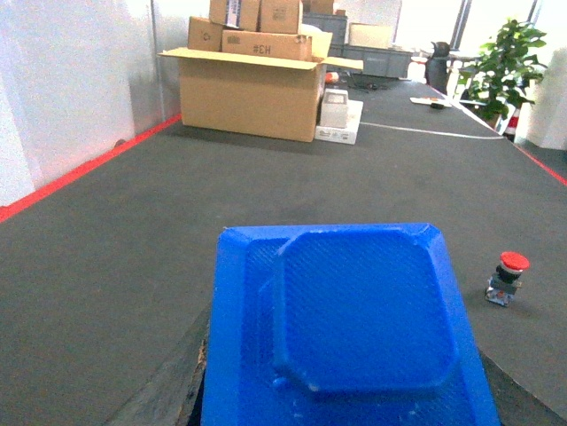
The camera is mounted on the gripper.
Operator: Calculate the distance from point column 298, row 98 to point column 198, row 390. [cm] A rough figure will do. Write numbers in words.
Robot: one hundred fourteen centimetres
Operator: What distance separates point column 90, row 223 from the camera, in cm? A rough figure will do. Write numbers in words.
Robot: sixty-seven centimetres
Operator: Is point column 174, row 264 nearer the camera than point column 408, row 237 is? (yes/no)
Robot: no
Operator: Does point column 298, row 98 appear closer to the camera than point column 65, row 275 in this picture? (yes/no)
Robot: no
Operator: How far is point column 408, row 237 away from point column 90, row 223, in cm? A rough figure will do. Write numbers in words.
Robot: seventy-two centimetres
Operator: distance from point column 102, row 374 to point column 174, row 264, in cm? A rough figure will do. Write numbers in words.
Robot: twenty-one centimetres
